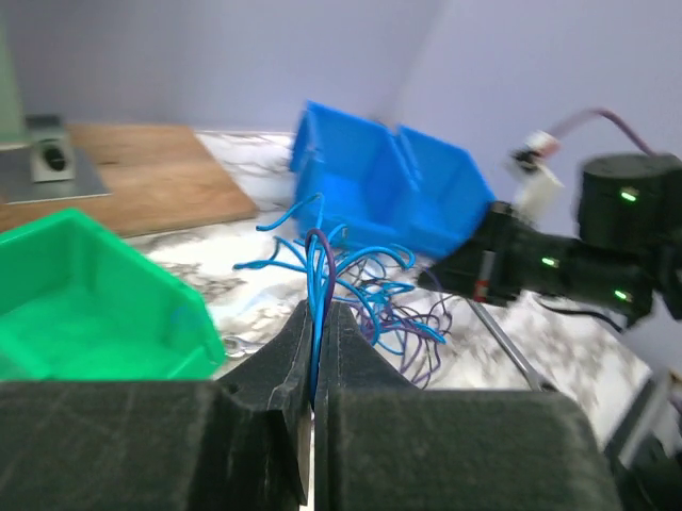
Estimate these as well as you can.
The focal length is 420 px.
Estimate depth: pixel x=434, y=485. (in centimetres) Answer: Looks like 2.9 centimetres.
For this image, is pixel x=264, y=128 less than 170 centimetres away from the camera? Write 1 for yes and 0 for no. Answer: 1
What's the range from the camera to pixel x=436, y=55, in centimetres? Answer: Estimated at 88.6 centimetres.
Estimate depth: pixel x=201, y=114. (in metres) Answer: Somewhere near 0.691 metres.
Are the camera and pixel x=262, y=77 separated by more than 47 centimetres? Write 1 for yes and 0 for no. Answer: 1
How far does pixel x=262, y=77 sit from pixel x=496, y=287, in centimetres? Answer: Looks like 54.8 centimetres.
